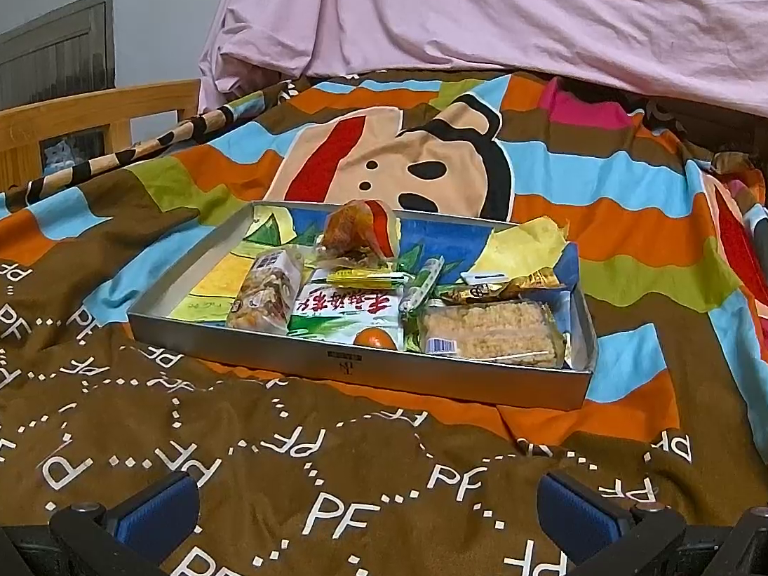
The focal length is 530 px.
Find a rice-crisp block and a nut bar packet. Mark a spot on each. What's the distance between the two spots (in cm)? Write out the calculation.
Rice-crisp block: pixel (489, 332), depth ~ 37.7 cm
Nut bar packet: pixel (264, 292), depth ~ 39.8 cm
Difference across the image ~ 17.1 cm
Depth difference = 39.8 - 37.7 = 2.1 cm
Total distance = sqrt(difference across the image**2 + depth difference**2) = sqrt(17.1**2 + 2.1**2) = 17.2 cm
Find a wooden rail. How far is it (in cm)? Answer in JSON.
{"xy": [10, 140], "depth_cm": 54.4}
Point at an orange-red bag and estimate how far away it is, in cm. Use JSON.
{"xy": [358, 231], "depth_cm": 44.3}
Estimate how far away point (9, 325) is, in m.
0.33
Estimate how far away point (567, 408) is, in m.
0.33
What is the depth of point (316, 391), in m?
0.35
